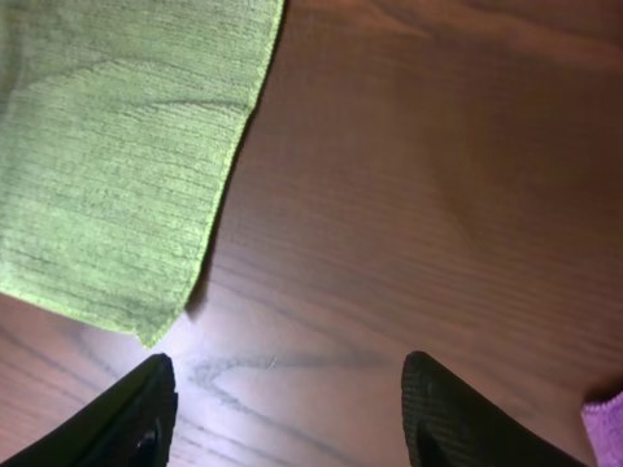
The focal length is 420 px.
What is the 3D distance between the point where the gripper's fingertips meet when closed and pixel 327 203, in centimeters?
15.9

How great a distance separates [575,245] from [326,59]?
0.17 metres

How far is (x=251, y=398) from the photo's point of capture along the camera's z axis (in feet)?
0.83

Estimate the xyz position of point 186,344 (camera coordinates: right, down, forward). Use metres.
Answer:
(-0.078, 0.069, 0.256)

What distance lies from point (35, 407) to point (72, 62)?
230 mm

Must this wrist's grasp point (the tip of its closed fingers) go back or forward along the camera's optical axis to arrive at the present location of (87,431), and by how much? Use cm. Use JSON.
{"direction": "back", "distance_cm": 3.6}

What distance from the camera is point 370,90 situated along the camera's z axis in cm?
23.8

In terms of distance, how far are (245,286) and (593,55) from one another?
0.23 m

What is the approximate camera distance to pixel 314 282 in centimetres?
24.6

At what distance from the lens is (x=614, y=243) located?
0.23 meters

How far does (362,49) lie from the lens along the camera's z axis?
0.24m

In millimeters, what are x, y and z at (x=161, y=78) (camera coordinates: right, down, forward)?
(-92, -95, 250)

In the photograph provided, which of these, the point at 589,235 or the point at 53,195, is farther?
the point at 53,195

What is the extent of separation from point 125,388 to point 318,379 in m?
0.19

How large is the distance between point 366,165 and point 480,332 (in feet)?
0.37

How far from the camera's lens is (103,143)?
0.831 ft

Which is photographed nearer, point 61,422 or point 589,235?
point 589,235

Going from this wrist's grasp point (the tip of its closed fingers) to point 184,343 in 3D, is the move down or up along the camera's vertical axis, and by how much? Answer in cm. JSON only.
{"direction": "down", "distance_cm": 3.4}

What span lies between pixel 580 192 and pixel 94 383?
0.31m

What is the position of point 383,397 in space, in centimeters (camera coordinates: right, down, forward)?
(4.1, 9.5, 24.6)

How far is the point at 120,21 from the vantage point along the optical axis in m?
0.25

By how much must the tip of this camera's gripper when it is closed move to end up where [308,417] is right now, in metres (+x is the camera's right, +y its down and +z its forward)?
(0.004, 0.075, 0.156)

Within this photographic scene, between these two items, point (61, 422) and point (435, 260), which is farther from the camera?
point (61, 422)

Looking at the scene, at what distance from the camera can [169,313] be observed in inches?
10.05

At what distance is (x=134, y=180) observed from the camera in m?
0.26
